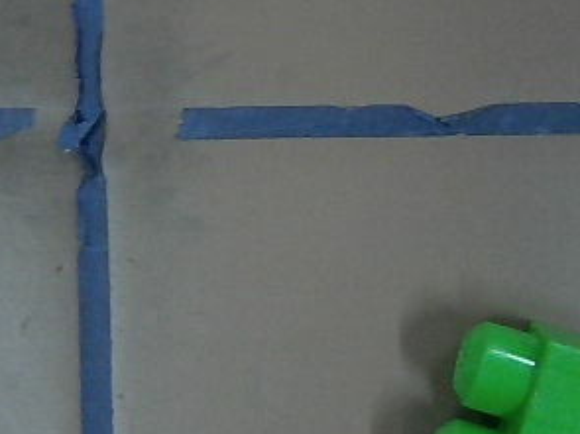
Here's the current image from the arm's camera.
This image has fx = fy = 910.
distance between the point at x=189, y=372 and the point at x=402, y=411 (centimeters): 7.0
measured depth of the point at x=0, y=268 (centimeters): 30.1
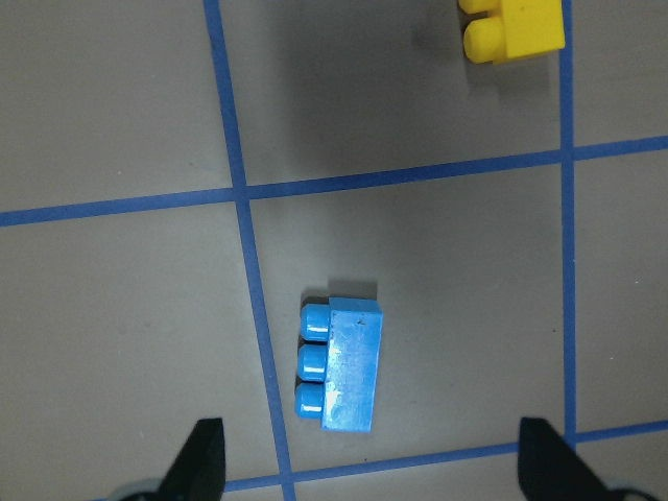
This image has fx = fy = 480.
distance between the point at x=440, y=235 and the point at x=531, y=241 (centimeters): 6.9
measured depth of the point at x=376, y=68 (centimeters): 32.8
